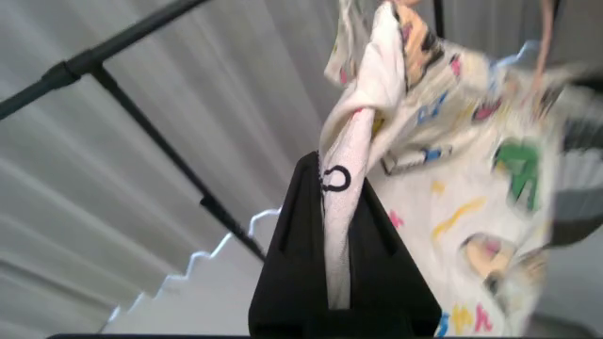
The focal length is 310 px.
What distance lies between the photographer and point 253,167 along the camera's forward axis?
150.0 centimetres

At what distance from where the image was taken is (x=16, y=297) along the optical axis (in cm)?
130.1

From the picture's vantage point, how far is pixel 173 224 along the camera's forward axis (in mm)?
1476

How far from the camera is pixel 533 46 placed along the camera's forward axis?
1804 mm

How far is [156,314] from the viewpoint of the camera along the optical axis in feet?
5.011

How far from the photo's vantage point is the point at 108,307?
155.2 cm

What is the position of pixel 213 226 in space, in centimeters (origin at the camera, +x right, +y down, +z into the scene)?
(-46.4, 29.1, 160.0)

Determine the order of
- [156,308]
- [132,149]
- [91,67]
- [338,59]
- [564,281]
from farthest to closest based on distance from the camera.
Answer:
[156,308], [132,149], [564,281], [338,59], [91,67]

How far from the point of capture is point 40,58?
94.2 cm

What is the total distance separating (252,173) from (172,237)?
1.694 ft

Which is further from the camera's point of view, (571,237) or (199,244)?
(199,244)

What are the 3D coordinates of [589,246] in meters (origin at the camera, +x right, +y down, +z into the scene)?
(0.968, 0.254, 1.021)

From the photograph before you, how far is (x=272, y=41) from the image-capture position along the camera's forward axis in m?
1.204

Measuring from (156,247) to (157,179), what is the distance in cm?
38.9

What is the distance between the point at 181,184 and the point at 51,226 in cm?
51.8

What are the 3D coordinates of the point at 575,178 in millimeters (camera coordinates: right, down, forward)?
(730, 19, 809)

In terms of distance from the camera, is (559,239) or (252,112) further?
(252,112)

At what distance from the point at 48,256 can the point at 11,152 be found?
0.493m

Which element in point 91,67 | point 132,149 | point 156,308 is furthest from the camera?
point 156,308

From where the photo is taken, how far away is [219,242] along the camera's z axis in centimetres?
167.4

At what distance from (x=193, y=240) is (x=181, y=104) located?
2.430 feet

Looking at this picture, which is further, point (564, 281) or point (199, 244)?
point (199, 244)

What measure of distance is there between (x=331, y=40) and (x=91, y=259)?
4.707ft
